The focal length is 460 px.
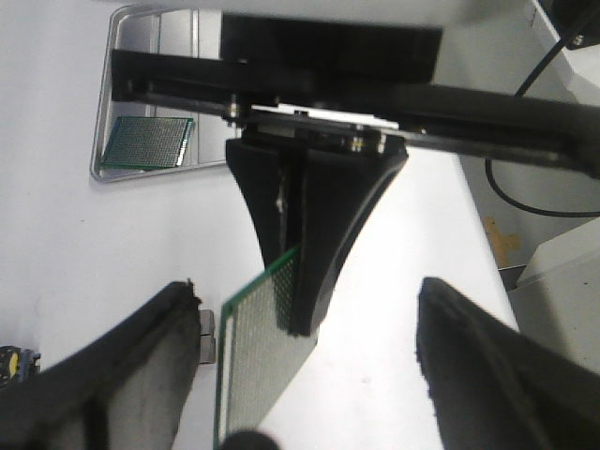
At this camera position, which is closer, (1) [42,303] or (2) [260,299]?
(2) [260,299]

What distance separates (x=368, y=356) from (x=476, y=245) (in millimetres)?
118

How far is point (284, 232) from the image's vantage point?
0.485ft

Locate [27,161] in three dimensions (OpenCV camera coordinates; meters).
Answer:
(-0.266, -0.041, 0.452)

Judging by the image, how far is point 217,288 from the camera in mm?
366

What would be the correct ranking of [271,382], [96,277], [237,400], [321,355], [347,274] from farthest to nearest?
[96,277] → [347,274] → [321,355] → [271,382] → [237,400]

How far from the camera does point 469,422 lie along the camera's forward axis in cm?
9.0

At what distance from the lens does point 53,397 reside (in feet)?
0.21

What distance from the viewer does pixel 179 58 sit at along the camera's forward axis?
15.3cm

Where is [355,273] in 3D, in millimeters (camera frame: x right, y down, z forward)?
(43, 54, 356)

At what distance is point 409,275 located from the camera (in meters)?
0.35

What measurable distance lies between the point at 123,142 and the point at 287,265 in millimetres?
351

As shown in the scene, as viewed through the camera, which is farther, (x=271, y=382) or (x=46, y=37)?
(x=46, y=37)

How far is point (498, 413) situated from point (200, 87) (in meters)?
0.12

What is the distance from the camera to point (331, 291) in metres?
0.16

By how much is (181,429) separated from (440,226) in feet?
0.79

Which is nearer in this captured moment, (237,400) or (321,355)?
(237,400)

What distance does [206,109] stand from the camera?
0.16m

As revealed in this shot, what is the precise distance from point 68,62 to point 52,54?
0.087 ft

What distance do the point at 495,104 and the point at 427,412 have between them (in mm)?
249

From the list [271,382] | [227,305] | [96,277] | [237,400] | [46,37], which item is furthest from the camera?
[46,37]

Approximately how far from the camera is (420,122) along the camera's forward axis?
5.11 inches

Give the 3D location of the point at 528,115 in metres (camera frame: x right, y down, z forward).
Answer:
(0.059, -0.023, 0.120)
